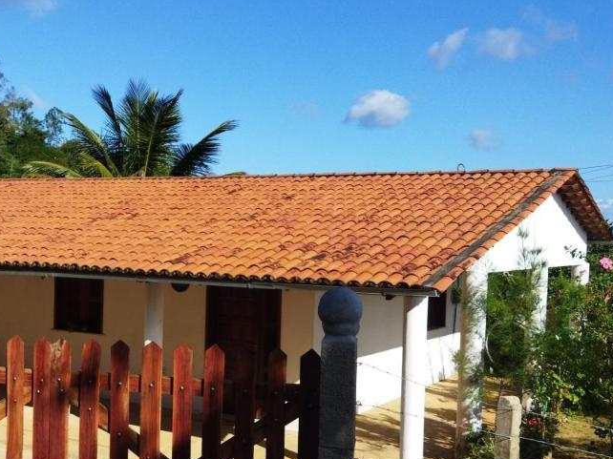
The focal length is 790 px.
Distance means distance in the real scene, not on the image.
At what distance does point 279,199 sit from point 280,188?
33.4 inches

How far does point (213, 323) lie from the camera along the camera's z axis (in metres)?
11.6

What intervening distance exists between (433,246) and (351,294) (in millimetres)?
5890

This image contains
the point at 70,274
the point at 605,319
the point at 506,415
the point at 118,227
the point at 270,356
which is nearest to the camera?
the point at 270,356

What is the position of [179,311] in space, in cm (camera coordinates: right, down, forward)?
(-194, 126, 1184)

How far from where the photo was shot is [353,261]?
880cm

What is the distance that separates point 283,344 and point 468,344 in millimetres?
2763

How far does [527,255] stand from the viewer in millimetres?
10818

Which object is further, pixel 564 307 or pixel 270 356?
pixel 564 307

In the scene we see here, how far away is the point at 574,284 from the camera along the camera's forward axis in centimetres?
934

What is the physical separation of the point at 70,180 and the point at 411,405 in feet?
33.3

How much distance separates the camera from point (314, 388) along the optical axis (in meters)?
3.41

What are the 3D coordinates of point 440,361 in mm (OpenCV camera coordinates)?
(2520, 2518, 15279)

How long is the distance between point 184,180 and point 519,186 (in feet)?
20.2

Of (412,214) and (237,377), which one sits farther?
(412,214)

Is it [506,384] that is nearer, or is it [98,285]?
[506,384]

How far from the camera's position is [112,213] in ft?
41.3

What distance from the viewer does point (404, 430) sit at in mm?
8169

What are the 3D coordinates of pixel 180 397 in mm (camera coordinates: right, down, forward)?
(-587, 787, 3609)

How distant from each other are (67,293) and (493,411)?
23.4 feet

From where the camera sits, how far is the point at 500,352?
9.33 meters

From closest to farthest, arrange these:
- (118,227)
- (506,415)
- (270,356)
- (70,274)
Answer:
(270,356) < (506,415) < (70,274) < (118,227)

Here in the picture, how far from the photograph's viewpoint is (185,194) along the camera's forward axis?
1356cm
